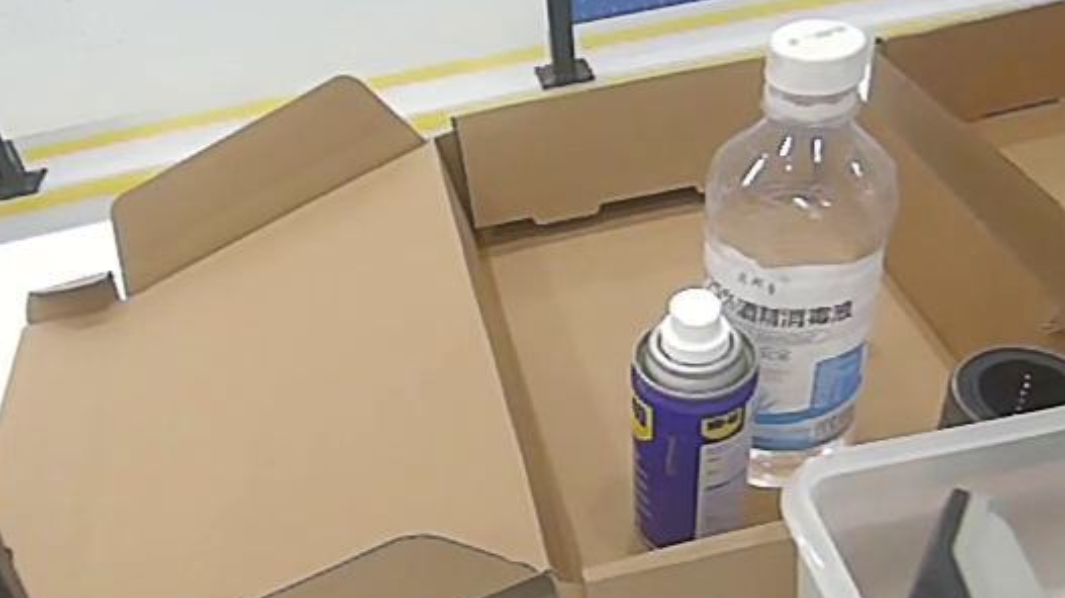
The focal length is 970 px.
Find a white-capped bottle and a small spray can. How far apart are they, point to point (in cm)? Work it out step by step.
White-capped bottle: at (805, 188), depth ≈ 31.9 cm
Small spray can: at (698, 366), depth ≈ 33.0 cm
Offset in the image plane ≈ 6.7 cm
Depth offset = 33.0 - 31.9 = 1.1 cm
Straight-line distance = √(offset in the image plane² + depth offset²) = √(6.7² + 1.1²) = 6.8 cm
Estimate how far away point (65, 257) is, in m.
0.630
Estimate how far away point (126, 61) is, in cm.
240.3
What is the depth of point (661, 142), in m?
0.544
